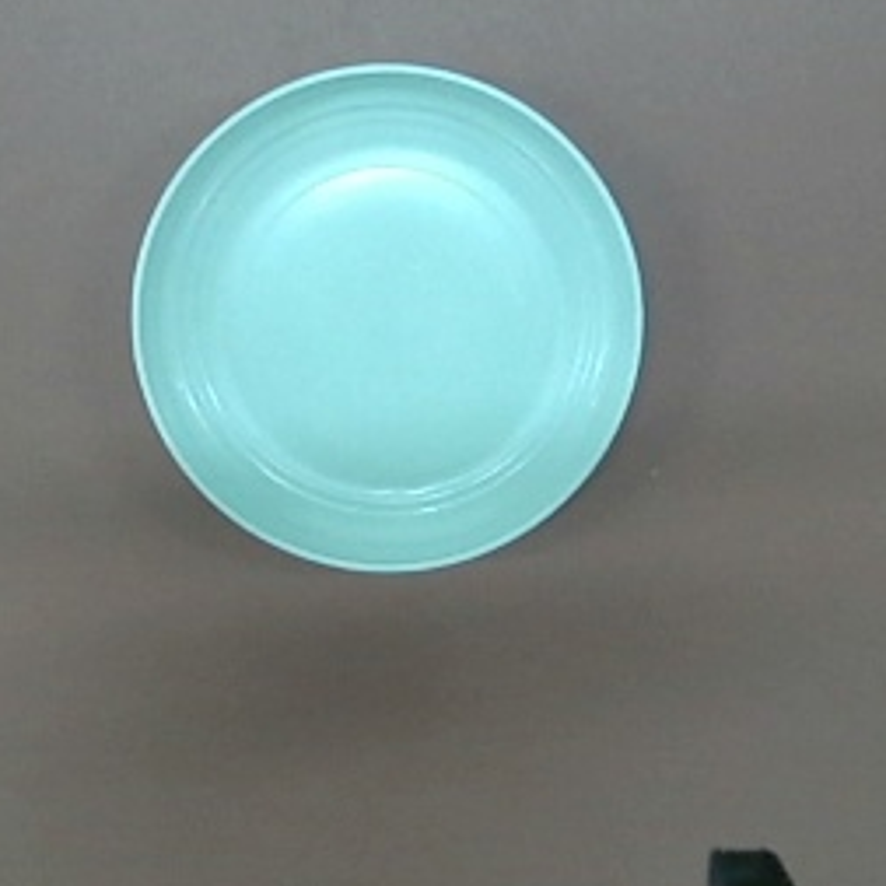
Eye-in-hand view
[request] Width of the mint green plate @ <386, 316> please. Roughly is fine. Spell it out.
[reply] Eight inches
